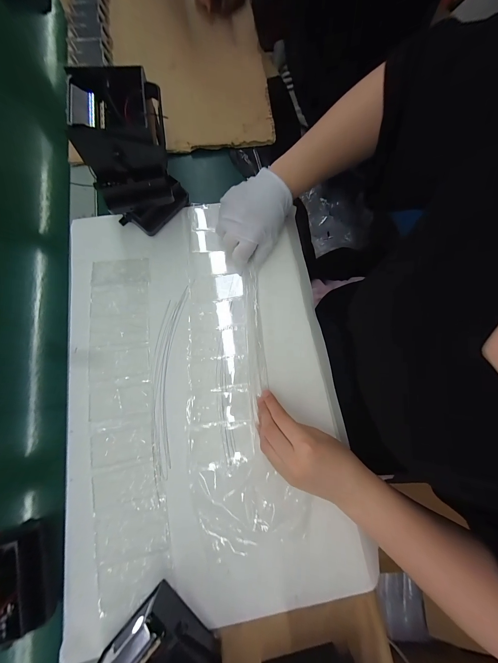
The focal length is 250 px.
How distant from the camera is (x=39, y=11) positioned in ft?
2.217

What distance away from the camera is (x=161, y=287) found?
37.1 centimetres

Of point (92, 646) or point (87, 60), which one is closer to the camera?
point (92, 646)

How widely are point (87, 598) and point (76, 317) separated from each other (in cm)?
33.4

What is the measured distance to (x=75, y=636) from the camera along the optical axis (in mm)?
266

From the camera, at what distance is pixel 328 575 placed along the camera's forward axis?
0.931ft

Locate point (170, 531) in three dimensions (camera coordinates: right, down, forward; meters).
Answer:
(-0.092, 0.235, 0.291)

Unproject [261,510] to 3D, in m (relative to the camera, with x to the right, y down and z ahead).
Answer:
(0.015, 0.208, 0.288)

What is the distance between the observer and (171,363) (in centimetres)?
34.2

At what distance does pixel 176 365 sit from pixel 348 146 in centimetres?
38.0

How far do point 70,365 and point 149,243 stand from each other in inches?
8.26

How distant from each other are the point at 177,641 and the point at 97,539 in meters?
0.131

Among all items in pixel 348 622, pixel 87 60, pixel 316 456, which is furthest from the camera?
pixel 87 60

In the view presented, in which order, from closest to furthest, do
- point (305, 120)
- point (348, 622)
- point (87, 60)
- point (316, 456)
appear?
point (316, 456), point (348, 622), point (87, 60), point (305, 120)

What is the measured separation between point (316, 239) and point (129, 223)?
19.08 inches

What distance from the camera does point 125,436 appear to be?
31.8 cm

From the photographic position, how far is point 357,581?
285mm

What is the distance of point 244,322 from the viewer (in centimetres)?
35.3

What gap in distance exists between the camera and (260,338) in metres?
0.347

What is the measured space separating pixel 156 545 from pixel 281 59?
1.056 meters

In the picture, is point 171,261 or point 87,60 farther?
point 87,60

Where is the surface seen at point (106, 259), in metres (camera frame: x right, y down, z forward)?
(-0.220, -0.111, 0.382)

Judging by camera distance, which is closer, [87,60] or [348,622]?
[348,622]
